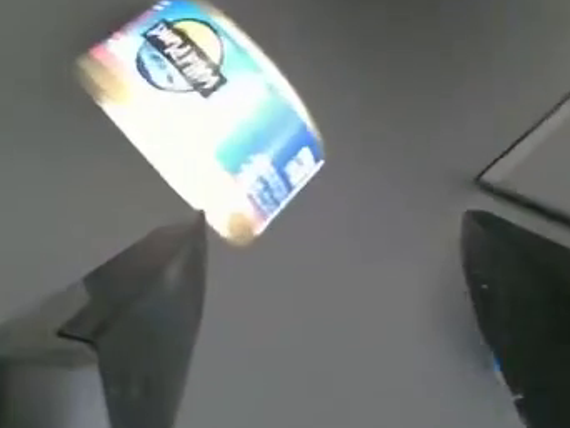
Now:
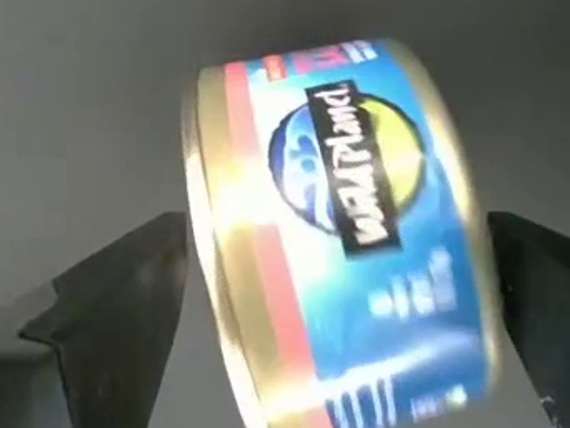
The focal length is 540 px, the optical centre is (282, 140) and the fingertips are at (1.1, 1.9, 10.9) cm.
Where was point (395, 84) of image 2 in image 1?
[188, 9]
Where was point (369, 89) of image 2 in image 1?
[174, 17]
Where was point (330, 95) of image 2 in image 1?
[155, 30]
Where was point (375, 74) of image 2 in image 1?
[175, 9]
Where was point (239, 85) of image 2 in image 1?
[102, 52]
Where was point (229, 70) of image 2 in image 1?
[91, 50]
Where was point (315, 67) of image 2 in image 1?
[140, 23]
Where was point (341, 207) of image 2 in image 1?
[188, 76]
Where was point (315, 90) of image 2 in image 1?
[146, 32]
